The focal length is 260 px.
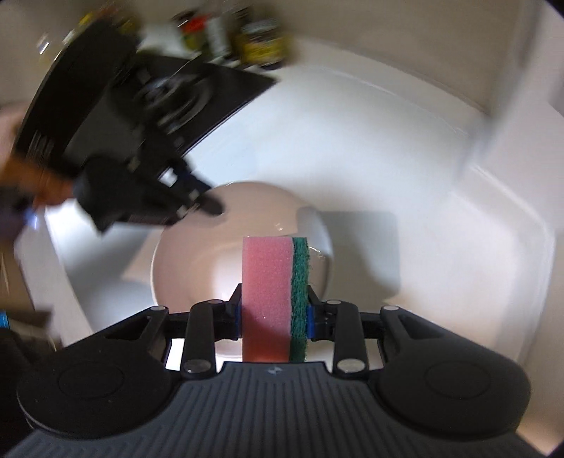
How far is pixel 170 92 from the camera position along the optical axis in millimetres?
405

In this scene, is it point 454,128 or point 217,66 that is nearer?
point 454,128

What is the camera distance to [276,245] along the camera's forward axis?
0.398ft

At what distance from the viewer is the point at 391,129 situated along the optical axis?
36.1cm

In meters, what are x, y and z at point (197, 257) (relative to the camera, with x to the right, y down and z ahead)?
(-0.081, 0.031, 0.270)

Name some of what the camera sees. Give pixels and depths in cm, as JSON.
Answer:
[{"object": "sponge", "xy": [268, 299], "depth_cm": 11.4}, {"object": "bowl", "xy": [197, 254], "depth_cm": 27.0}]

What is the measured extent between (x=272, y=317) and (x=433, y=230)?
10.27 inches

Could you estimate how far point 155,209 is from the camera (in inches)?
6.73

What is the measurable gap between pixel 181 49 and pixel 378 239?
0.746 metres

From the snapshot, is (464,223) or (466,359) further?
(464,223)

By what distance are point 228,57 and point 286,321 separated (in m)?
0.597

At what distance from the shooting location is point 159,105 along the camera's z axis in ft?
1.327

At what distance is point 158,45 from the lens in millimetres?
695

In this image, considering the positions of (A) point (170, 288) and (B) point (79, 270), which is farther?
(B) point (79, 270)

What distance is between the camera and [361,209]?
309 mm

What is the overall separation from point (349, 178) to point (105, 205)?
28.6 centimetres

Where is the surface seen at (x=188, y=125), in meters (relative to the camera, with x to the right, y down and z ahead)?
(-0.151, -0.179, 0.418)

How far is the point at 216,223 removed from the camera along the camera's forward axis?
27.5 centimetres
